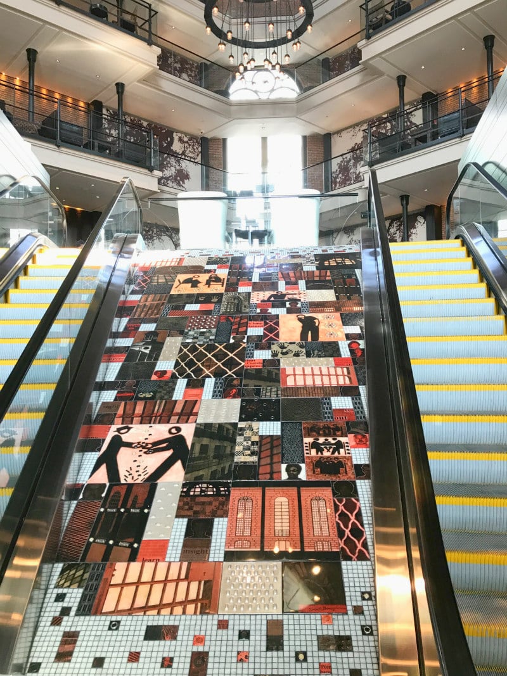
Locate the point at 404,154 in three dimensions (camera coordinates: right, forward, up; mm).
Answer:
(3194, 12531, 3883)

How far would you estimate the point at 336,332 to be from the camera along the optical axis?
4496mm

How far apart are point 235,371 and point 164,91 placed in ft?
42.7

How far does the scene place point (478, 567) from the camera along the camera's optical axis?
2.38 metres

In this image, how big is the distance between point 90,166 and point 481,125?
8.74 meters

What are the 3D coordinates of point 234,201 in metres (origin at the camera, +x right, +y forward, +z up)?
(-0.31, 9.40, 2.16)

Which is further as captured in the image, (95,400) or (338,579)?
(95,400)

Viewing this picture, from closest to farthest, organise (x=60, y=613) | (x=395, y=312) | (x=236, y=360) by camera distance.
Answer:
(x=60, y=613)
(x=395, y=312)
(x=236, y=360)

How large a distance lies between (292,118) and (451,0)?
619 centimetres

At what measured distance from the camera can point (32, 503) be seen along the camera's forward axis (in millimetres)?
2660

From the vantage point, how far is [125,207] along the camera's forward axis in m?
6.84

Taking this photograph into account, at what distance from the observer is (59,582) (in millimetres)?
2564

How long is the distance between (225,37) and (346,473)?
10.1 m

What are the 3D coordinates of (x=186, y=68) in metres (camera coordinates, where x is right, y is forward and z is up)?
(-1.93, 17.11, 7.79)

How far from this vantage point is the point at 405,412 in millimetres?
2176

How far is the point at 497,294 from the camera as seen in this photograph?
13.8 ft

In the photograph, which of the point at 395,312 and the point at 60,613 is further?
the point at 395,312

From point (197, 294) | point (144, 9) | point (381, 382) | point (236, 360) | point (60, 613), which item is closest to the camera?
point (60, 613)

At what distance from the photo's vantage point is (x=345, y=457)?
3215mm

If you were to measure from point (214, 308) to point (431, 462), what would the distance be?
103 inches

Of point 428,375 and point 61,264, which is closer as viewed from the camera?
point 428,375

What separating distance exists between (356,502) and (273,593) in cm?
65

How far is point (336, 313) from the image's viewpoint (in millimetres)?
4820
